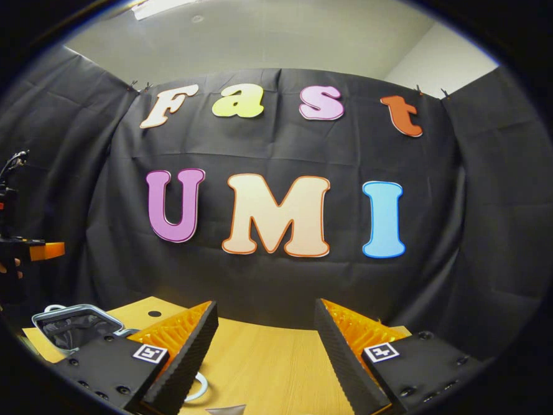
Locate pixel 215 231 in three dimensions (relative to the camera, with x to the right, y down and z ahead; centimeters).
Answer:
(-21.4, 9.6, 67.0)

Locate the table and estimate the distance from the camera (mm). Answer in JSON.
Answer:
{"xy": [269, 361], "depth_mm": 422}

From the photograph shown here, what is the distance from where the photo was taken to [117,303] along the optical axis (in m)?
0.655

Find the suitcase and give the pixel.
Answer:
[73,326]

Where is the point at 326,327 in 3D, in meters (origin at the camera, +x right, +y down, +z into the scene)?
(0.035, 0.091, 0.107)

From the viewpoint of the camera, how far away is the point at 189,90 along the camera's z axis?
2.781ft

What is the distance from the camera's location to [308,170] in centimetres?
69.4

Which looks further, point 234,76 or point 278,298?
point 234,76

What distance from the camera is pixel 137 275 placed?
26.93 inches

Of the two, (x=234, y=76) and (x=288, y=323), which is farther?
(x=234, y=76)

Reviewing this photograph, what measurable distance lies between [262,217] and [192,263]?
12.94 inches

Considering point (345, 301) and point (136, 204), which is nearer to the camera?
point (345, 301)

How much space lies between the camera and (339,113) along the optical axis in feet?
2.420

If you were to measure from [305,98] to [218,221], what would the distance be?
2.328 feet

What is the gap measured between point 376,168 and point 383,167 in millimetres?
36

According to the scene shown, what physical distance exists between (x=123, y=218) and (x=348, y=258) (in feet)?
3.142

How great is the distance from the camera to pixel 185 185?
692 millimetres

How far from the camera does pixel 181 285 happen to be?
0.669 meters

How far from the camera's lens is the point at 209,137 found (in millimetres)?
751
